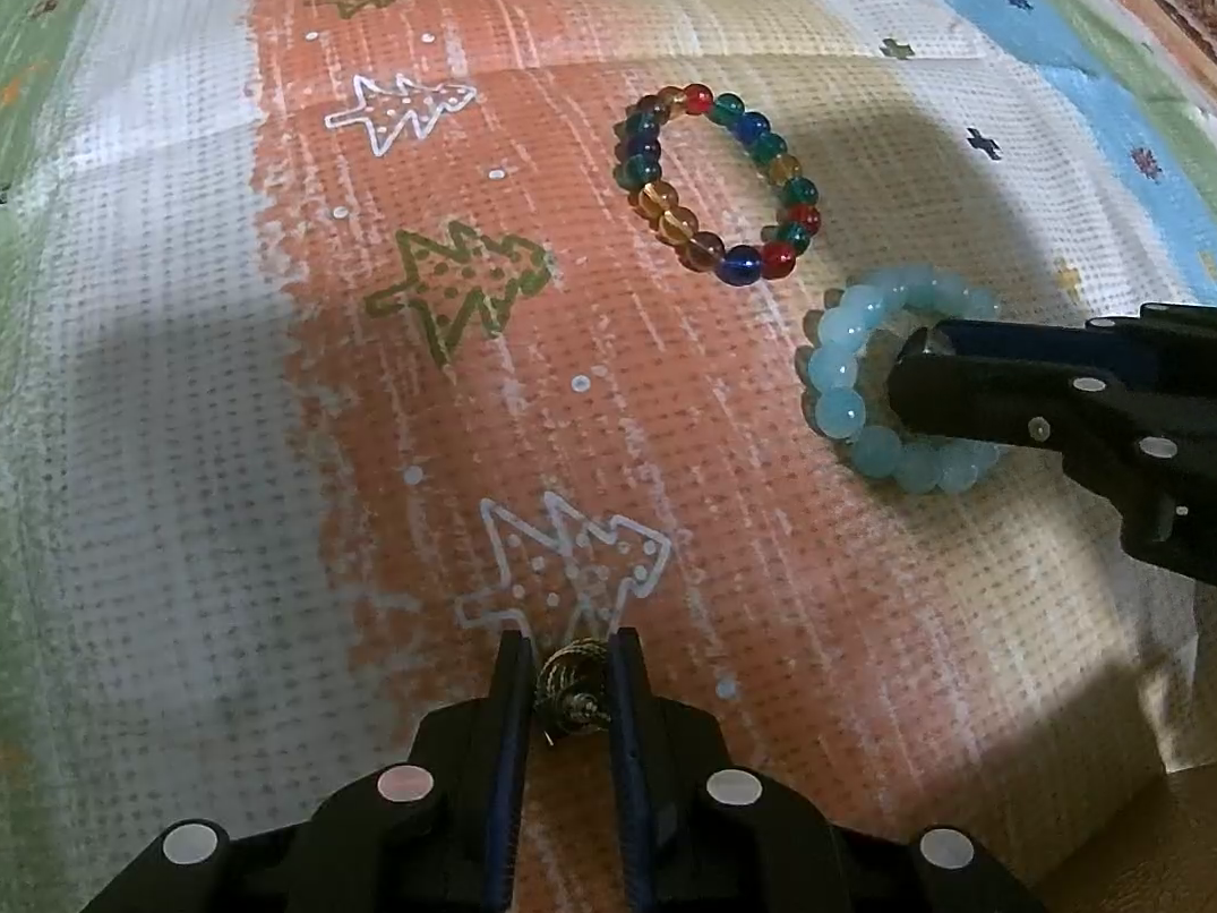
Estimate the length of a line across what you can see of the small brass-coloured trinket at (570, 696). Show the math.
Physical span ≈ 1.7 cm
Opposite edges: (569, 643), (571, 734)
Span in pixels = √((571 − 569)² + (734 − 643)²) = 91 px
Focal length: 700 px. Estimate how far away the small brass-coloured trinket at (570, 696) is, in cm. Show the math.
Distance = focal length × physical span ÷ span in pixels = 700 × 1.7 ÷ 91 = 13.1 cm
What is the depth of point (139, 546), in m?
0.121
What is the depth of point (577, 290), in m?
0.153
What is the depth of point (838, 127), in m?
0.187
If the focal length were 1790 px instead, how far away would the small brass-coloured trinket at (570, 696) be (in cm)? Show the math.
Distance = focal length × physical span ÷ span in pixels = 1790 × 1.7 ÷ 91 = 33.4 cm
